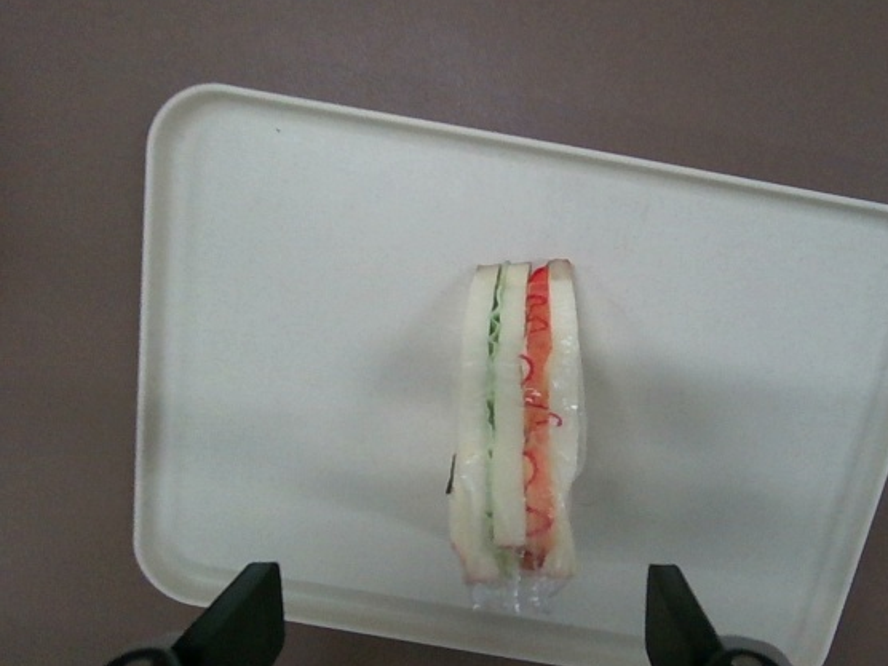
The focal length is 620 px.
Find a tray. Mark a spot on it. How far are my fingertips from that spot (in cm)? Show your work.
Where the fingertips would meet: pixel (469, 572), depth ≈ 16.3 cm
Tray: pixel (289, 301), depth ≈ 30.6 cm
Ahead = object depth − fingertip depth = 30.6 − 16.3 = 14.3 cm
Right of the fingertips ≈ -9.9 cm
Down from the fingertips ≈ -8.9 cm
Distance = √(ahead² + right² + down²) = √(14.3² + (-9.9)² + (-8.9)²) = 19.5 cm
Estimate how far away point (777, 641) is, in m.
0.341
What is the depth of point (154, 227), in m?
0.295
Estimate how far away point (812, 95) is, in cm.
27.9
